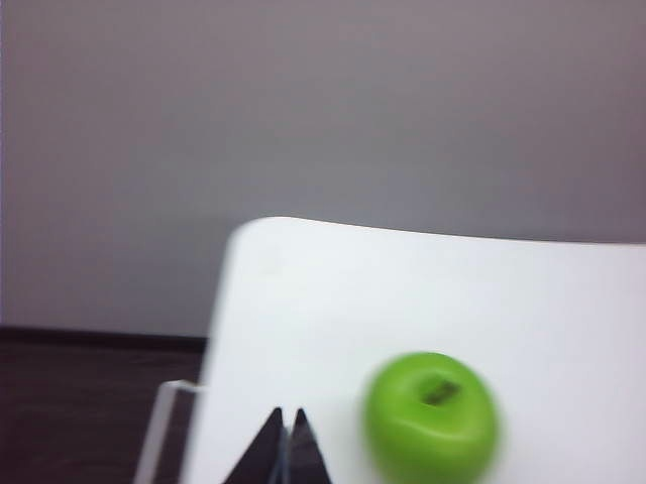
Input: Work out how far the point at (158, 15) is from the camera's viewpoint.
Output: Its depth is about 25.7 in.
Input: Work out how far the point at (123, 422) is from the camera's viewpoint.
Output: Its depth is about 38.3 in.
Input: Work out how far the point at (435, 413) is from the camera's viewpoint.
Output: Its depth is about 9.3 in.
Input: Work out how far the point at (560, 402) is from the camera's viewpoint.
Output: Its depth is about 12.8 in.
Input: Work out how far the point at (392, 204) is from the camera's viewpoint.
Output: Its depth is about 33.4 in.
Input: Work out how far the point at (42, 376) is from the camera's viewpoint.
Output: Its depth is about 41.0 in.
